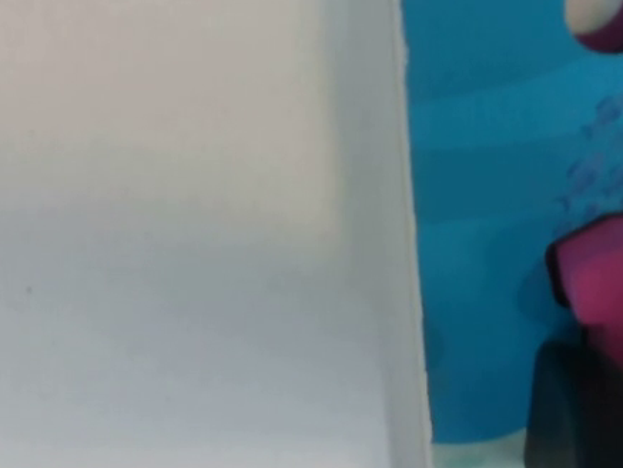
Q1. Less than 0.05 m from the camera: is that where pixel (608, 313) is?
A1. no

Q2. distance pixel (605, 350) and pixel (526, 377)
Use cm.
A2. around 1.2 cm

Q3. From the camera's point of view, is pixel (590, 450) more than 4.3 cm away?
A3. yes

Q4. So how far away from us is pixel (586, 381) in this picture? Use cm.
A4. around 10.1 cm

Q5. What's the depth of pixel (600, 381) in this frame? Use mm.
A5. around 100 mm

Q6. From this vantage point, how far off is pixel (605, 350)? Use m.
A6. around 0.108 m

